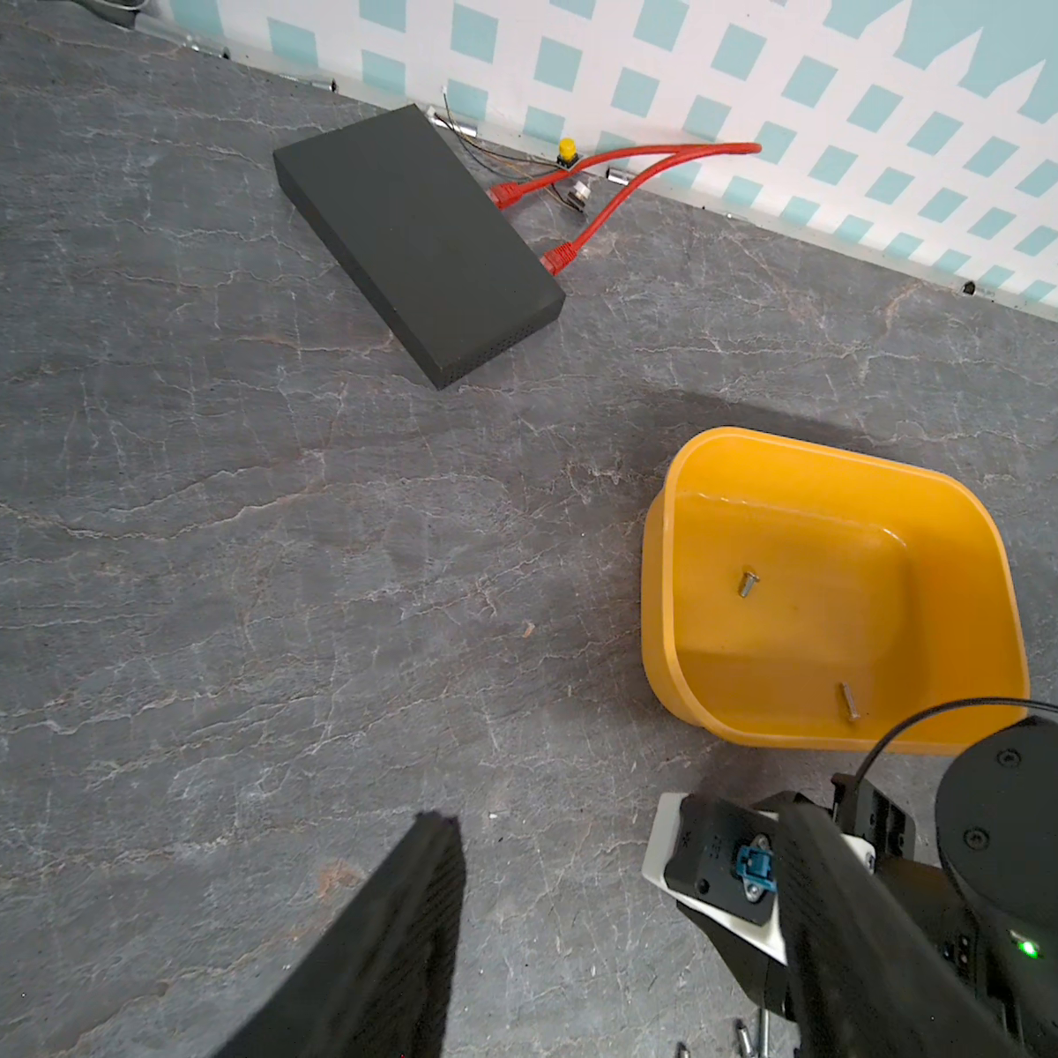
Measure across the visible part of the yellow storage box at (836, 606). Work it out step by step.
Real span ≈ 17.4 cm
Endpoints: (829, 748), (844, 452)
Span in the image = √((844 − 829)² + (748 − 452)²) = 296 px
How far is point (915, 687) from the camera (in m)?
0.41
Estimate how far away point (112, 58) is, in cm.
35.6
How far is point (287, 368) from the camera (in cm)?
33.5
